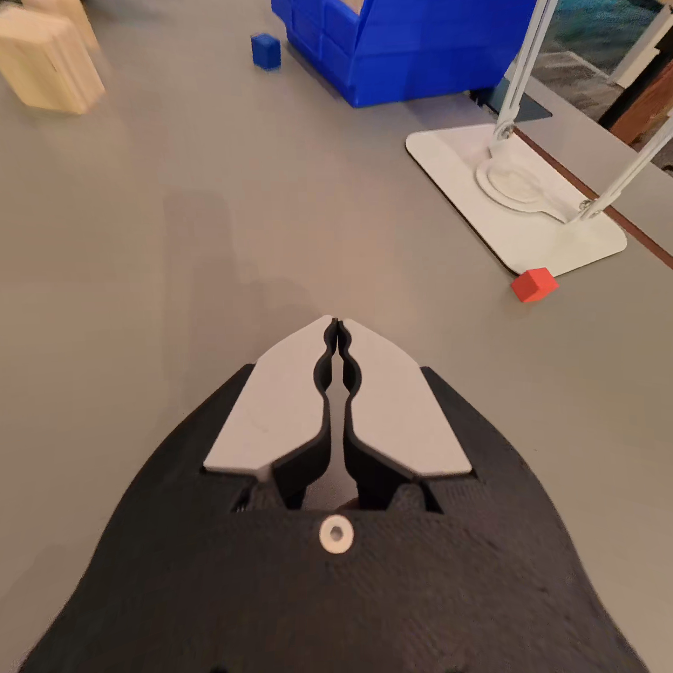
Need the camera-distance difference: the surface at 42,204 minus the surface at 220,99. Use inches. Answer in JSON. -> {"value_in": -3.9}
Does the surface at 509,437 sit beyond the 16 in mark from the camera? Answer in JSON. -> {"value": false}
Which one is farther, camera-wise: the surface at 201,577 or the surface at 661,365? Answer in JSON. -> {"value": "surface at 661,365"}
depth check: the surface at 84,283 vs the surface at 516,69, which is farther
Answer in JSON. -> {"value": "surface at 516,69"}
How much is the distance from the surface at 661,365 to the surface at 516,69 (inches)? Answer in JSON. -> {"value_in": 11.8}
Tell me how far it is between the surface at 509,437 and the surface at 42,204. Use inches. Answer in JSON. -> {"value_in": 14.9}
